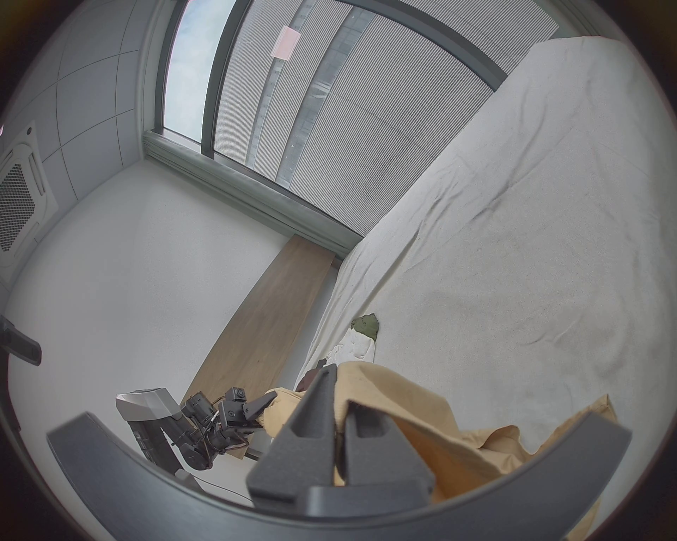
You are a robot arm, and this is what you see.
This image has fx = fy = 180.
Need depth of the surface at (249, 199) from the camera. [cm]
129.8 cm
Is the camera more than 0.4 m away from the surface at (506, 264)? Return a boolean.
false
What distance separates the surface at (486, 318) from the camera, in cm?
23.1 cm
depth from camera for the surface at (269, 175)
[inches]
53.1 in
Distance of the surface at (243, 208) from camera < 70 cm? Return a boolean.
false
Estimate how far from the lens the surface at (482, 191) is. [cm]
36.2 cm
